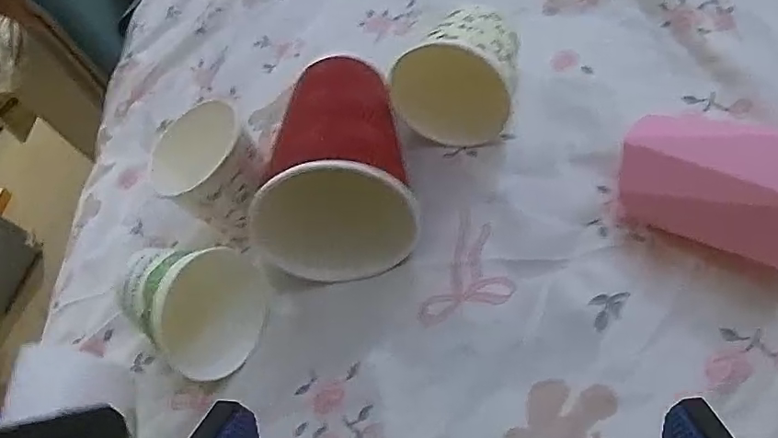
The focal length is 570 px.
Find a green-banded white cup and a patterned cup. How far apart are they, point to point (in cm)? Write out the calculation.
Green-banded white cup: pixel (198, 305), depth ≈ 28.2 cm
Patterned cup: pixel (460, 88), depth ≈ 30.1 cm
Difference across the image ≈ 18.4 cm
Depth difference = 30.1 - 28.2 = 1.9 cm
Total distance = sqrt(difference across the image^2 + depth difference^2) = sqrt(18.4^2 + 1.9^2) = 18.5 cm
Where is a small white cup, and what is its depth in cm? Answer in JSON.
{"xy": [202, 162], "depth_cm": 30.2}
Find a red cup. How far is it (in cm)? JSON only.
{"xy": [336, 185], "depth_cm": 26.0}
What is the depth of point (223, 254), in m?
0.286
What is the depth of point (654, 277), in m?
0.257
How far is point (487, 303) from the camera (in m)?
0.279
